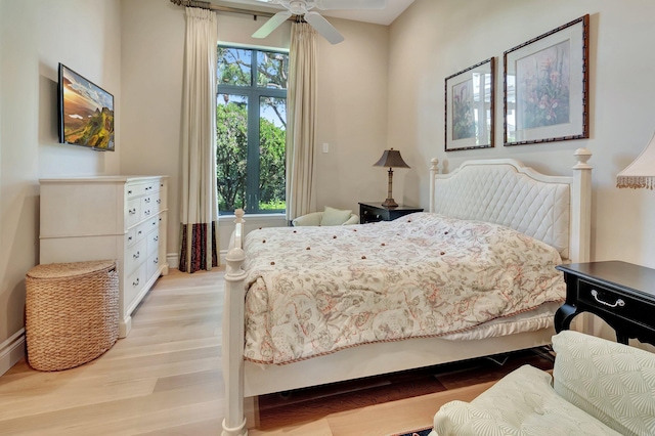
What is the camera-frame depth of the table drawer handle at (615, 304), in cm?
149.9
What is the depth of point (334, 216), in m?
3.933
